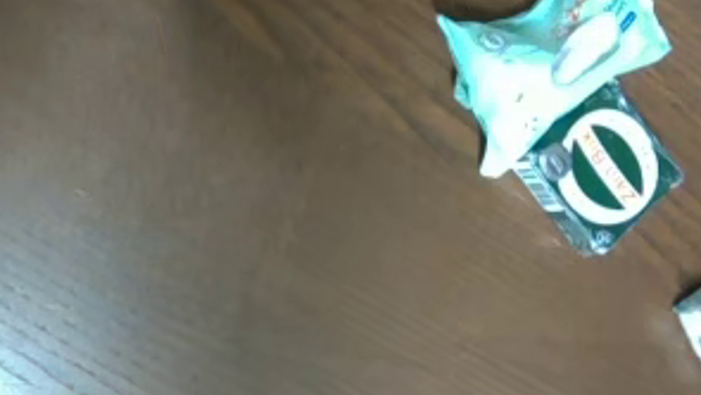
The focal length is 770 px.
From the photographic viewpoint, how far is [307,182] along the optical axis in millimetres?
364

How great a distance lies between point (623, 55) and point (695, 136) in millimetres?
85

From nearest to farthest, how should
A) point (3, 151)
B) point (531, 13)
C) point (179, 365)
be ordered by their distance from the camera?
1. point (3, 151)
2. point (179, 365)
3. point (531, 13)

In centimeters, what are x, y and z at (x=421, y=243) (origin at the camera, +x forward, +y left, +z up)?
(38.1, -3.4, -2.3)

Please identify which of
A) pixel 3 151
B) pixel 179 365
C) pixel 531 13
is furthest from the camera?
pixel 531 13

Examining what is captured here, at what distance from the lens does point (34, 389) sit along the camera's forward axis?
33.1 cm

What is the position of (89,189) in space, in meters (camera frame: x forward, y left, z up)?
(0.335, 0.116, 0.004)

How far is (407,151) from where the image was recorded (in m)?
0.38

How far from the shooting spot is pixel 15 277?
0.33 m

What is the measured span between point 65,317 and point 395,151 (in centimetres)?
17.1

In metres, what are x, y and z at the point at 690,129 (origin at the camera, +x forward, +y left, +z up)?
(0.426, -0.182, 0.037)

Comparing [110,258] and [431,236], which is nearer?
[110,258]

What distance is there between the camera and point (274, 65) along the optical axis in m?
0.36

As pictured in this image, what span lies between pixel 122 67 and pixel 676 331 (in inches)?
12.49

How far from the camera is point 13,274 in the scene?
32.7 cm

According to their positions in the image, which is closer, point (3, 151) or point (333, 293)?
point (3, 151)

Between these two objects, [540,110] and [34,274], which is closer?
[34,274]

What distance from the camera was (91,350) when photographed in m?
0.34

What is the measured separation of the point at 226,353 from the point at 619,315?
0.21m

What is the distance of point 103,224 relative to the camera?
1.107ft

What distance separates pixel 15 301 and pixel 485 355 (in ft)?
0.74

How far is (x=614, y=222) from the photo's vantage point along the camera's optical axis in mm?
384

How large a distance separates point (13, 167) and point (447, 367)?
0.23 metres
